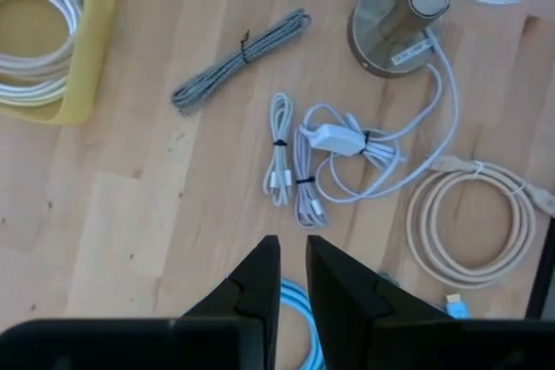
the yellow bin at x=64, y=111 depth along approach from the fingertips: 207 millimetres
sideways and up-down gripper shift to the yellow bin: Left: 187 millimetres / up: 19 millimetres
